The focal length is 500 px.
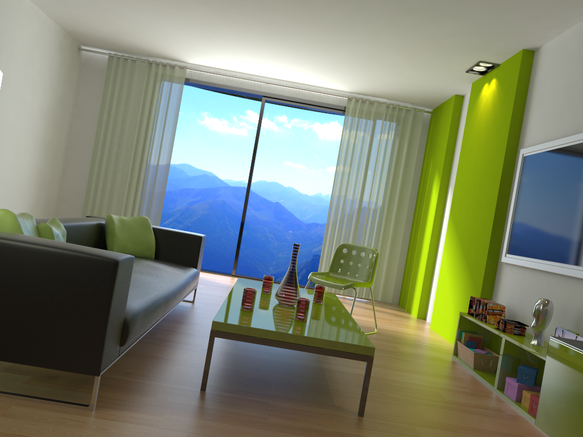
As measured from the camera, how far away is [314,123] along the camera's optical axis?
12.9 meters

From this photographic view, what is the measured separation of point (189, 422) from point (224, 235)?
10785 millimetres

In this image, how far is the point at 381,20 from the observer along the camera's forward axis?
4169 millimetres

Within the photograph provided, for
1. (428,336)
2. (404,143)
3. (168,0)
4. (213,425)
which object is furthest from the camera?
(404,143)

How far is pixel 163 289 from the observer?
3042mm

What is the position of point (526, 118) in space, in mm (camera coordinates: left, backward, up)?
(-1950, -4193, 835)

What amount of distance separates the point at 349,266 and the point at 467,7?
2391mm

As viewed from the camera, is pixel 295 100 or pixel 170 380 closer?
pixel 170 380

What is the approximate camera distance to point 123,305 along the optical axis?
220 cm

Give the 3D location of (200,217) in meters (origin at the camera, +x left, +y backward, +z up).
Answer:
(2.29, -12.66, 0.04)

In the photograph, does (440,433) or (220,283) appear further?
(220,283)

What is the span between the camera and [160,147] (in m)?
6.52

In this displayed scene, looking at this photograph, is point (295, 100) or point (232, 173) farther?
point (232, 173)

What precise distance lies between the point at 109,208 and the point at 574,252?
210 inches

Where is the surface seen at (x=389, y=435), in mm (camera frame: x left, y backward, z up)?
(-448, -2305, -992)

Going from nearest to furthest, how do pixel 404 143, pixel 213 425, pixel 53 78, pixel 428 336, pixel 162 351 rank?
pixel 213 425 < pixel 162 351 < pixel 428 336 < pixel 53 78 < pixel 404 143

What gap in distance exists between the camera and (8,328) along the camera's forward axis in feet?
6.56

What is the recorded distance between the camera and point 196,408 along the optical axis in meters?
2.23

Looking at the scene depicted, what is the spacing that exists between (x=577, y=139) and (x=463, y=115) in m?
2.52

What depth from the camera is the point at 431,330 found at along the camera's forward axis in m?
5.20

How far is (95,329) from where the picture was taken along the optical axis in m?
2.01

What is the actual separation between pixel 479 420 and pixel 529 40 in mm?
2988

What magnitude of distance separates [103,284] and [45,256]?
26 centimetres
